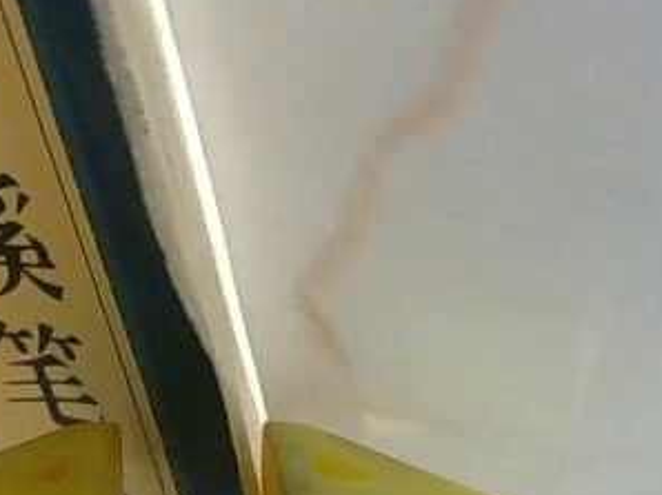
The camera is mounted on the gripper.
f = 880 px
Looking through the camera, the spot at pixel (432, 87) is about eight centimetres away.
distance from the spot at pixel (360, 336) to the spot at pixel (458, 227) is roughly two centimetres
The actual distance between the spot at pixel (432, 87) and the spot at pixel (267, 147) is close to two centimetres.
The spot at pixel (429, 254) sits nine centimetres from the camera.
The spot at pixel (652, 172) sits eight centimetres from the camera.
